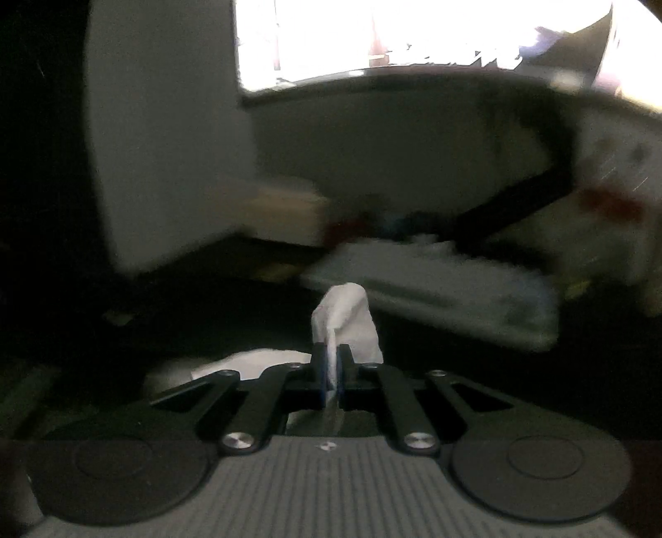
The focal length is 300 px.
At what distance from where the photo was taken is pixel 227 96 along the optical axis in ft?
2.33

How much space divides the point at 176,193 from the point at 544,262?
935 millimetres

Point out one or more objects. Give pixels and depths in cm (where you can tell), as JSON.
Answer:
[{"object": "pale keyboard", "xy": [435, 284], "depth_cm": 36.8}, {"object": "white tissue", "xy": [347, 323]}, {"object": "bright monitor", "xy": [413, 37], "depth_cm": 26.1}]

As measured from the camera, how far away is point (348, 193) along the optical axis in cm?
66.4

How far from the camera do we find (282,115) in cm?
67.4

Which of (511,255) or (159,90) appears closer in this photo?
(511,255)

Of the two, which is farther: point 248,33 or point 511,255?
point 511,255

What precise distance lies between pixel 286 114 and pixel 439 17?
493 mm

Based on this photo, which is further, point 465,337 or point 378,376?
point 465,337

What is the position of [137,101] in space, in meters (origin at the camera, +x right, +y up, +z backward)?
(-0.523, 0.488, -0.661)

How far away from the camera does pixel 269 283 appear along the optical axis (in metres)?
0.43

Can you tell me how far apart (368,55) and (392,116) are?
0.27 m

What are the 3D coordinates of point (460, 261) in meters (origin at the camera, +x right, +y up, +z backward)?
(0.183, 0.022, -0.407)

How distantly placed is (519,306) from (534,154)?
301 millimetres

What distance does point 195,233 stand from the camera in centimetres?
89.3

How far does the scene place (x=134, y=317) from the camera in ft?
1.17

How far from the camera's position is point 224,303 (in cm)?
38.5

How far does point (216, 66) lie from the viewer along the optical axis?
67.8cm
